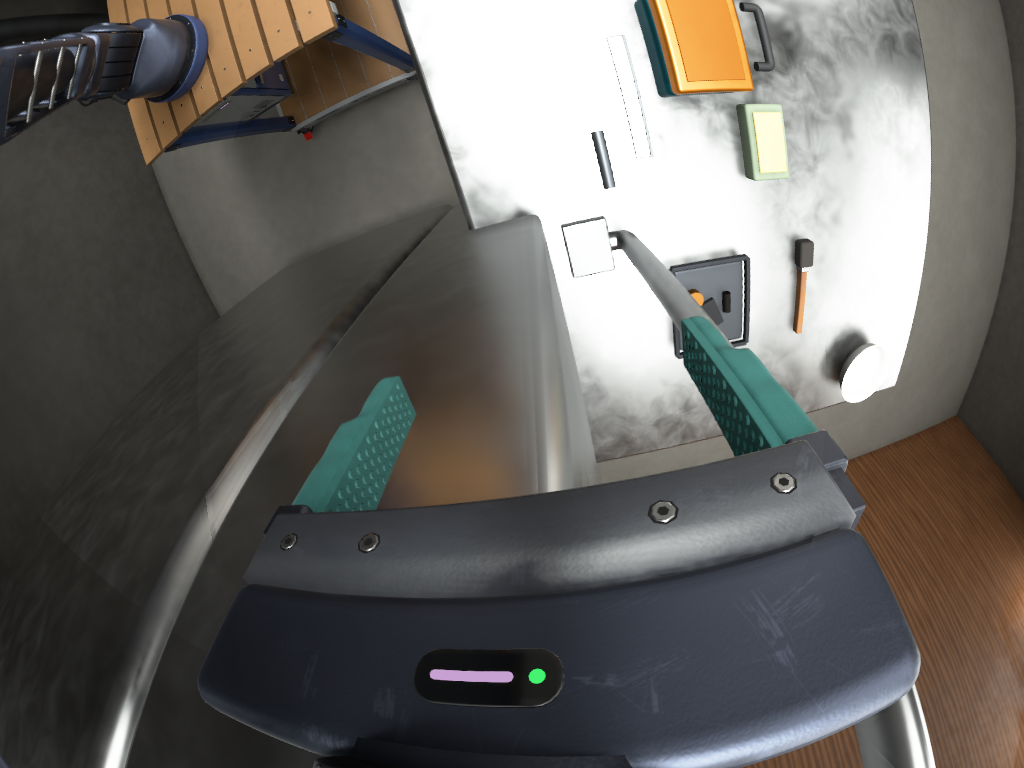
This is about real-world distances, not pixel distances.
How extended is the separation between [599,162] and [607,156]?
1.7 cm

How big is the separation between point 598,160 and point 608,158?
17mm

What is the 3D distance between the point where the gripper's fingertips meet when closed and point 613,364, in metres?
0.699

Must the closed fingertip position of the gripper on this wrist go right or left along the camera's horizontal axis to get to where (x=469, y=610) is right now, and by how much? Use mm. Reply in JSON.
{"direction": "left", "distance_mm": 17}

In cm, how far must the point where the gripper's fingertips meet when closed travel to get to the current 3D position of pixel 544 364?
10.4

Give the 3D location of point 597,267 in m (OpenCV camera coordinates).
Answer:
(0.152, -0.207, 0.680)

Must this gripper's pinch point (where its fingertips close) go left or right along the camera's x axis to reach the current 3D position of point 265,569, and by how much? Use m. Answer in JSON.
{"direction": "left", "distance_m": 0.060}

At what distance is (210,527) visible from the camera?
273 millimetres

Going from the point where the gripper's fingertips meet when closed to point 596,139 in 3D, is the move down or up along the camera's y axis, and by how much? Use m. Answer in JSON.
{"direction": "up", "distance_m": 0.386}

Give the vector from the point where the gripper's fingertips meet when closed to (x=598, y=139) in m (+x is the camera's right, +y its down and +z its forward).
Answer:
(0.128, -0.386, 0.396)

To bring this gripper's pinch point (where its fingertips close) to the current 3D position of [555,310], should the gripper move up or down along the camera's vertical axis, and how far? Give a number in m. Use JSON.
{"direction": "up", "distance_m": 0.061}

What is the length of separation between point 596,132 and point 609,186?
0.094 m

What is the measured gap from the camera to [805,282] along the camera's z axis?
65.8 cm

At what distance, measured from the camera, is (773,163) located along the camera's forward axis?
1.680 ft

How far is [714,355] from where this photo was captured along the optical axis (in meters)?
0.111

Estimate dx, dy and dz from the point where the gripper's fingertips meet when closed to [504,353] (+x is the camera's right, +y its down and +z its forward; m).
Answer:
(-0.016, -0.016, 0.126)

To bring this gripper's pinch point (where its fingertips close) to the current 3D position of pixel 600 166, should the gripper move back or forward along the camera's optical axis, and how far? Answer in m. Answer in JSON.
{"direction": "forward", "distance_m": 0.426}

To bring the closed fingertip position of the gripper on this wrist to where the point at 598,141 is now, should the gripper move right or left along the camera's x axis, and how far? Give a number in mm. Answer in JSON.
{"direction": "right", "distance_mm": 128}

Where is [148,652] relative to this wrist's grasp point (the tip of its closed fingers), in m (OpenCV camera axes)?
(-0.290, 0.212, 0.012)

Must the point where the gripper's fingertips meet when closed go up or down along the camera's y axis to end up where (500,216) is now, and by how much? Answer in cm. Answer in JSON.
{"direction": "up", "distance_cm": 28.5}
